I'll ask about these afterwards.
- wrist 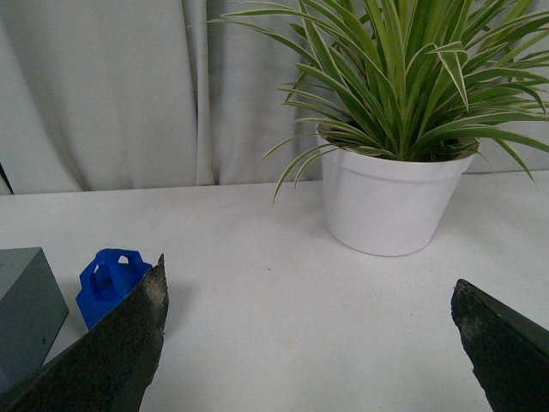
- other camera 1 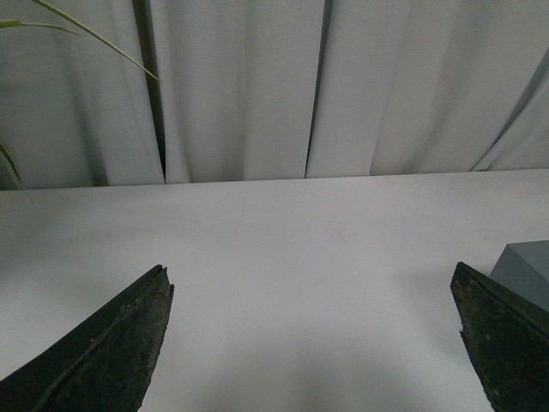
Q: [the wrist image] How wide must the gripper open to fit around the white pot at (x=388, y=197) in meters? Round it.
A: I'd say 0.14 m.
